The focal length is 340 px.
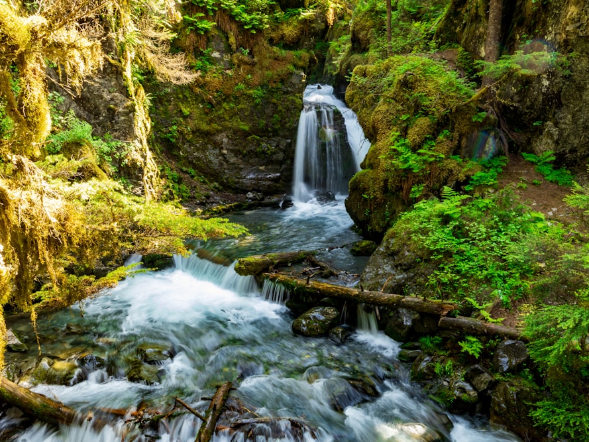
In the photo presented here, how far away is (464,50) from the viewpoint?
10.2 metres

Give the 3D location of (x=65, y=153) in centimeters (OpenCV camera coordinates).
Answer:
(-594, -176, 864)

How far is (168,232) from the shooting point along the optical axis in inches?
165

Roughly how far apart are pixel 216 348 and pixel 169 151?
1004 centimetres

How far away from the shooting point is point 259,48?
50.6 ft

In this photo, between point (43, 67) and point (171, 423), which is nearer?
point (43, 67)

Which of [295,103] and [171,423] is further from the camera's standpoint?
[295,103]

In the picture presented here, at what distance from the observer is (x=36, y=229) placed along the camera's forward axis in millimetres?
2918

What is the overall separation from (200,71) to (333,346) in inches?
497

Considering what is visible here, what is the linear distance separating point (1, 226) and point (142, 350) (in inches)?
160

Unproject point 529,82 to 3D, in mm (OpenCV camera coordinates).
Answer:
(5517, -3254, 8140)

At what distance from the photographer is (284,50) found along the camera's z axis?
16.0 m

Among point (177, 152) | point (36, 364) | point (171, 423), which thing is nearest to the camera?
point (171, 423)

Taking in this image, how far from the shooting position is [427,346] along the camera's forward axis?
19.0ft

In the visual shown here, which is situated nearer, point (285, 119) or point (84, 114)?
point (84, 114)

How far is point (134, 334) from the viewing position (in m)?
6.59

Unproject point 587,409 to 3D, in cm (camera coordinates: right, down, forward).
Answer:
(304, 196, 362)

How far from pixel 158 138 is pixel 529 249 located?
1339cm

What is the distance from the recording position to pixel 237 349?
6.39 metres

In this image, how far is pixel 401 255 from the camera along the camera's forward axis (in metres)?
6.98

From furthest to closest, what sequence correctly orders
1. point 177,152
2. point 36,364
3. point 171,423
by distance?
point 177,152, point 36,364, point 171,423

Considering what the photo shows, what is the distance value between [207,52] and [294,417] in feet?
46.9

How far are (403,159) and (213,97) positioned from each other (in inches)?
378
